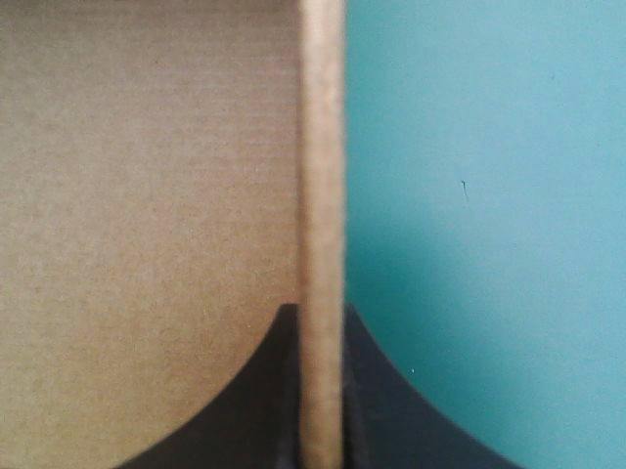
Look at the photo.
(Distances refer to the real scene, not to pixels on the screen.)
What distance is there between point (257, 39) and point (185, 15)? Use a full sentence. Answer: The straight-line distance between point (257, 39) and point (185, 15) is 0.024m.
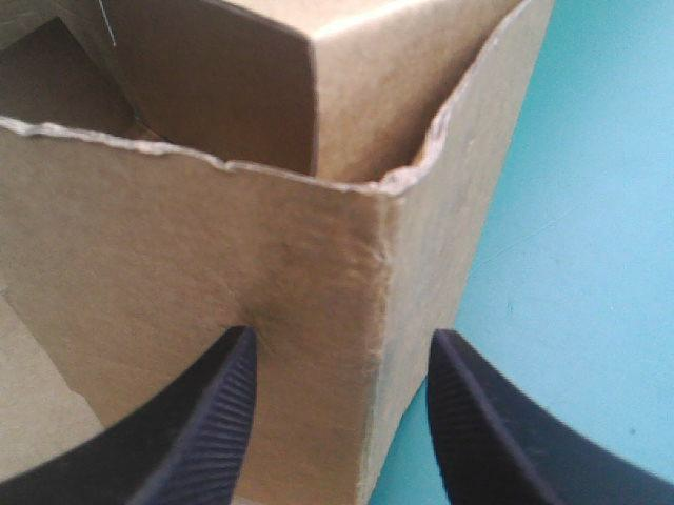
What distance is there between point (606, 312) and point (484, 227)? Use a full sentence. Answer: The straight-line distance between point (606, 312) and point (484, 227) is 0.072m.
